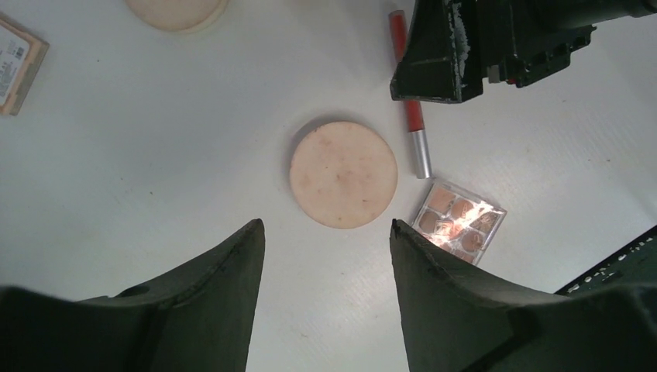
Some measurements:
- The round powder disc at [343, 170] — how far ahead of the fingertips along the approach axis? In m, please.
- Around 0.105 m.
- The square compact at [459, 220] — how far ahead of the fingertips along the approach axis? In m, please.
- Around 0.079 m.
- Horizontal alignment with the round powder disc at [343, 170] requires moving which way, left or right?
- Right.
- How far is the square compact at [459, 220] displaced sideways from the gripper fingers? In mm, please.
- 114 mm to the right.
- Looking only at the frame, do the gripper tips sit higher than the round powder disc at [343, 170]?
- No.
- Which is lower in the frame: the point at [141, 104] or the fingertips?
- The fingertips.
